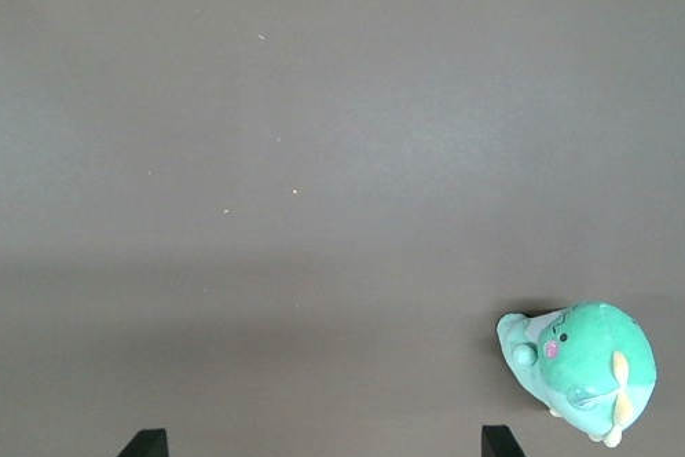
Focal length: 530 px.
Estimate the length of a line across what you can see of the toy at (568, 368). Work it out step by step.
Real span ~ 11.8 cm
Opposite edges: (543, 402), (614, 307)
Apparent span = sqrt((614 - 543)**2 + (402 - 307)**2) = 119 px
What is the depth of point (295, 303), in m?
0.634
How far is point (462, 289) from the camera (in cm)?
63.6
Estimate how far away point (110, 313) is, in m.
0.632
